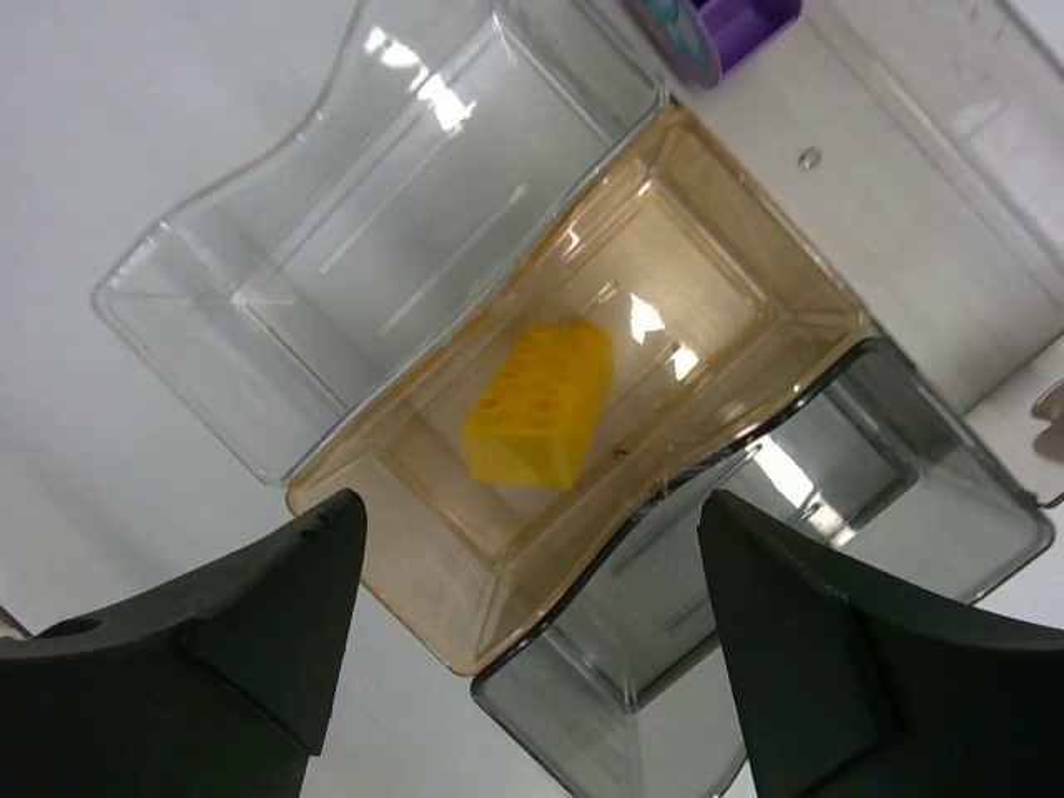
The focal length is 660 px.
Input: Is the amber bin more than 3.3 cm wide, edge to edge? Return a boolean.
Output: true
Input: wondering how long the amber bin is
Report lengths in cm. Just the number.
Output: 15.8
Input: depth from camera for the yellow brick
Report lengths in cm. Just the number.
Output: 18.0
